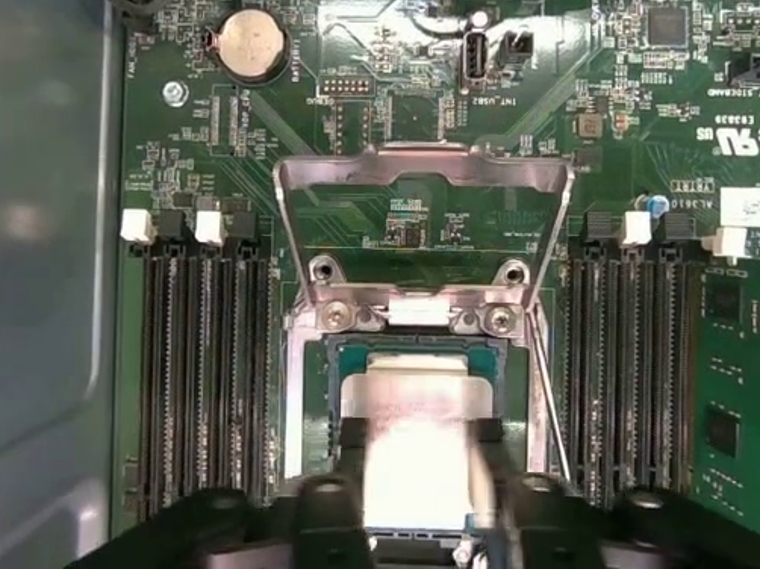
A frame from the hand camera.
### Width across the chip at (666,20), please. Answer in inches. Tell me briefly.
The true width of the chip at (666,20) is 0.4 in.

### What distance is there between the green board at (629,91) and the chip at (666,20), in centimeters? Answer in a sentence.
Measured in 3D, the distance from the green board at (629,91) to the chip at (666,20) is 2.4 cm.

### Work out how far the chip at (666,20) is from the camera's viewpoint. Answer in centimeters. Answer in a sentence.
Looking through the camera, the chip at (666,20) is about 17.6 cm away.

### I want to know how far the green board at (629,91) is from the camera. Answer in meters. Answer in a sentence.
The range from the camera to the green board at (629,91) is 0.176 m.

